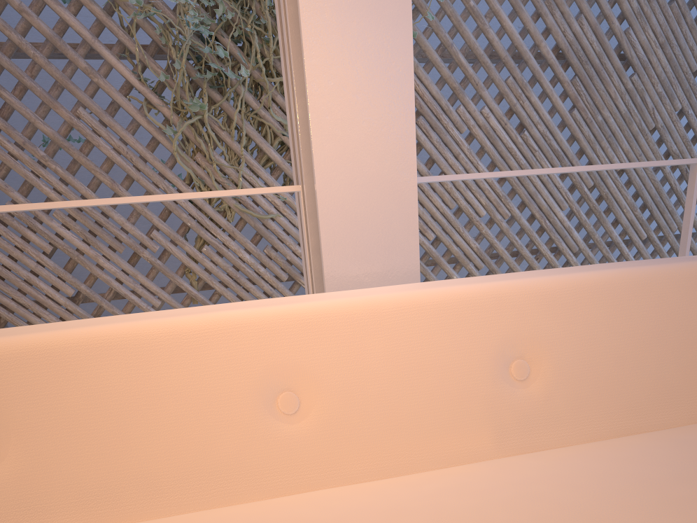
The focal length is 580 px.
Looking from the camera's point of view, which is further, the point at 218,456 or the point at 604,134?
the point at 604,134

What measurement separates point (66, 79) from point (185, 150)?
40cm

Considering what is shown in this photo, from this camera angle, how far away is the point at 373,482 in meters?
0.47

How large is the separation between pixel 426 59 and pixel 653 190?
4.23 ft

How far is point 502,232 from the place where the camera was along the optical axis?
2886 millimetres

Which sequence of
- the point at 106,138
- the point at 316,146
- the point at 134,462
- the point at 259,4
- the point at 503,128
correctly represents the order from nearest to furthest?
1. the point at 134,462
2. the point at 316,146
3. the point at 106,138
4. the point at 259,4
5. the point at 503,128

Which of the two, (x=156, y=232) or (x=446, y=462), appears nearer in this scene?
(x=446, y=462)

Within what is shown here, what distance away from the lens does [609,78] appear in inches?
120

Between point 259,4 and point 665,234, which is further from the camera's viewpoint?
point 665,234

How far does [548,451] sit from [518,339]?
108mm

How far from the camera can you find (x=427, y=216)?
2718 mm

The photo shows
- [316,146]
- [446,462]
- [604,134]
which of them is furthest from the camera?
[604,134]

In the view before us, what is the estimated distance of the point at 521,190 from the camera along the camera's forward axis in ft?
9.48

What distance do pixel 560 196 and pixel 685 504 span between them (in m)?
2.74

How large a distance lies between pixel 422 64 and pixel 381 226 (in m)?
3.38

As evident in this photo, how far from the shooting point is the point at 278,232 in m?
2.49

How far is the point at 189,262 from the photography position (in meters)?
2.36

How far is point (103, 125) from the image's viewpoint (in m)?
2.33

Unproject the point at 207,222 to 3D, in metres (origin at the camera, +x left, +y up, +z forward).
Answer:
(0.53, 0.13, 2.39)

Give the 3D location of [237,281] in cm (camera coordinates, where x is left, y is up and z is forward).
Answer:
(44, -8, 243)

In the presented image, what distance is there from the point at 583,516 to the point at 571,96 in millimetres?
2870

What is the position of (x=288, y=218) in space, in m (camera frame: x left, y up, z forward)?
(0.24, 0.15, 2.51)

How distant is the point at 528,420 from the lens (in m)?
0.53
